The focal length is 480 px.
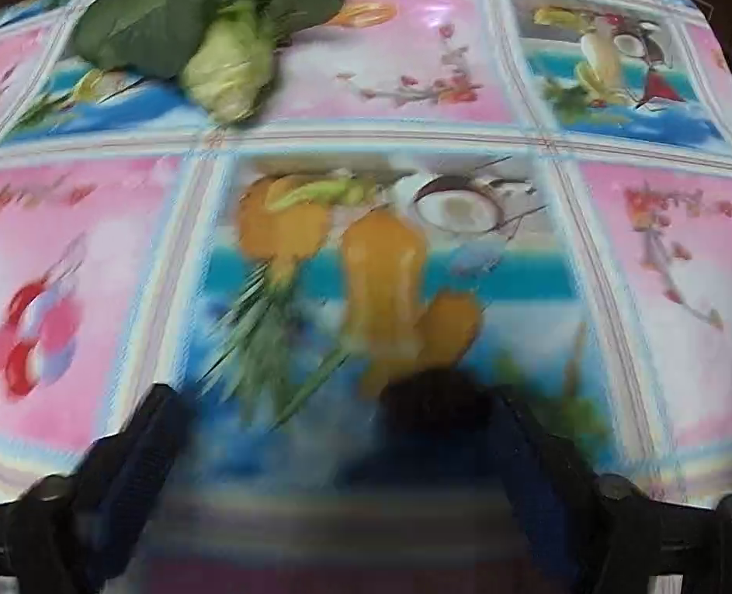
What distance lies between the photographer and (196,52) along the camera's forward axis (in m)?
0.170

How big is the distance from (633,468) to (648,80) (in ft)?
0.766

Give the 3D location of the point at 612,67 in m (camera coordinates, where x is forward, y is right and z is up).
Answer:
(0.233, 0.148, 0.132)

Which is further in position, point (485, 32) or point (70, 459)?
point (485, 32)

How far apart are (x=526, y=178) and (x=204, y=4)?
0.151 m

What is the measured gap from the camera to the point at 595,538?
2.63 inches

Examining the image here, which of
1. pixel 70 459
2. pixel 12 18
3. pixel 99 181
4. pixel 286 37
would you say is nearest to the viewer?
pixel 70 459

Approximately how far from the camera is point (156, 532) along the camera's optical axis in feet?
0.332

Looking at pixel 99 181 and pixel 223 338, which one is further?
pixel 99 181

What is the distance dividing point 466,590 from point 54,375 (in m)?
0.129

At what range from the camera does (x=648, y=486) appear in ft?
0.362

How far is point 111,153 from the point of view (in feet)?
0.598

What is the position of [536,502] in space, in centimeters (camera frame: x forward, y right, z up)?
(8.2, 3.3, -4.0)

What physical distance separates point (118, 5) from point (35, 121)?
0.079 m

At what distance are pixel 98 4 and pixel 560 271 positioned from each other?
24.1 centimetres

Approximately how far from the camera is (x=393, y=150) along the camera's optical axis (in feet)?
0.604

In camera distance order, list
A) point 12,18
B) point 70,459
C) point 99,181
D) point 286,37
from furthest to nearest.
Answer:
point 12,18 → point 286,37 → point 99,181 → point 70,459

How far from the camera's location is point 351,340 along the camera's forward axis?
13.5cm

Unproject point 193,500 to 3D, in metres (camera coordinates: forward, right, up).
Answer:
(0.107, -0.042, -0.052)

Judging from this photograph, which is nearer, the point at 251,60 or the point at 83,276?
the point at 83,276

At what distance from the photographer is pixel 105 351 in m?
0.129

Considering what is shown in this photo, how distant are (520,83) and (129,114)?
19.8 centimetres

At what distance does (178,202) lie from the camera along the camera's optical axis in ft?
0.541
